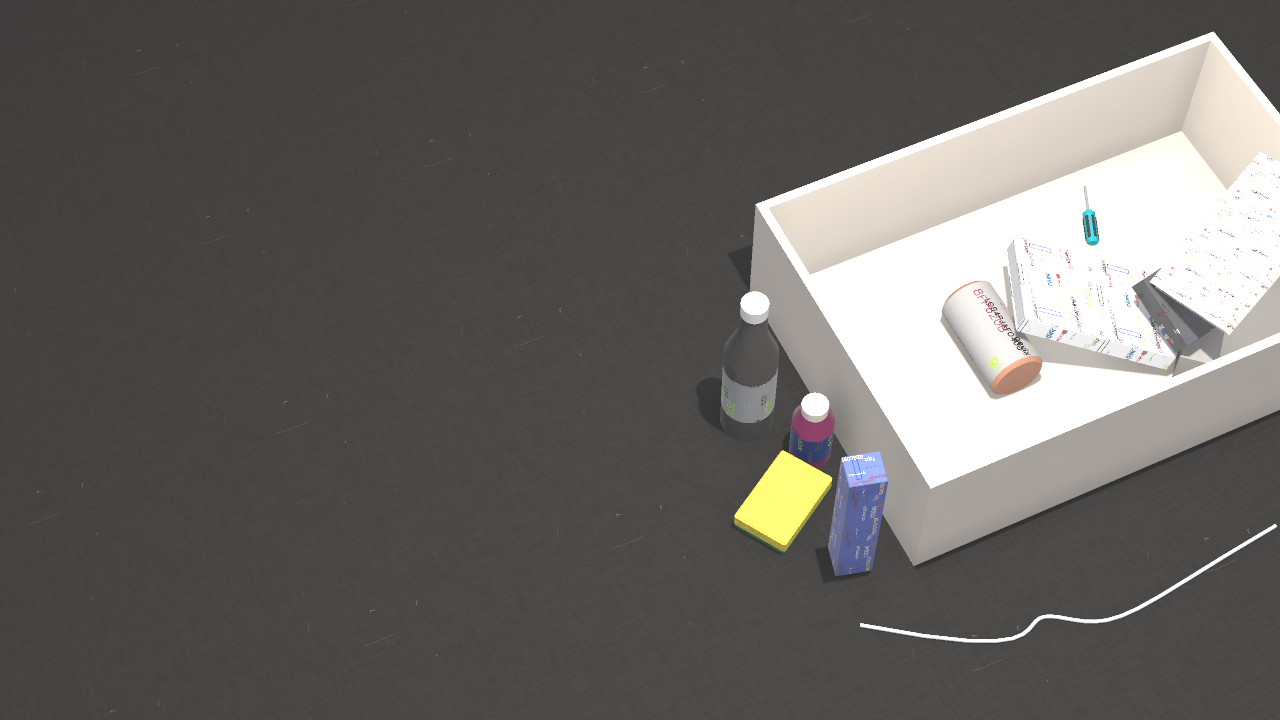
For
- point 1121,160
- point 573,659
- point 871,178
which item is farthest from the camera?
point 1121,160

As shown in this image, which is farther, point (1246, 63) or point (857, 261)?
point (1246, 63)

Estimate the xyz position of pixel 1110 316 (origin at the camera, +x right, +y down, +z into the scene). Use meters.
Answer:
(0.532, -0.049, 2.463)

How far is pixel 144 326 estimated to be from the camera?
99.83 inches

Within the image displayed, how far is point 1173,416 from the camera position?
92.46 inches

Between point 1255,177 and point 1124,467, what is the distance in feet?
1.146

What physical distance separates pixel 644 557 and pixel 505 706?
22.8cm

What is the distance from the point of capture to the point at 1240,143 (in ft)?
8.424

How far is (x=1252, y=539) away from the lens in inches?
93.45

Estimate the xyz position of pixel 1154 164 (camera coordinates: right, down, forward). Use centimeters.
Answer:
(62.8, -23.9, 265.7)

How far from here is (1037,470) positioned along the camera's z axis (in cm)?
230.3

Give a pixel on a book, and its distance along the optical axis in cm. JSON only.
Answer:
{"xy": [1083, 303], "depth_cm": 246.2}

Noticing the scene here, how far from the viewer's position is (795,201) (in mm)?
2429

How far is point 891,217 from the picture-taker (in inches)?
100.26

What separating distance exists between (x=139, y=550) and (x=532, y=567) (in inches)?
16.93

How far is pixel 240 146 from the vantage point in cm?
268.1

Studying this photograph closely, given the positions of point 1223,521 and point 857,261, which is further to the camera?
point 857,261

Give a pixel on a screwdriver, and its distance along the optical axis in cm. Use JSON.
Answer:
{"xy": [1090, 223], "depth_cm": 259.0}

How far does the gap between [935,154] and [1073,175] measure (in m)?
0.255
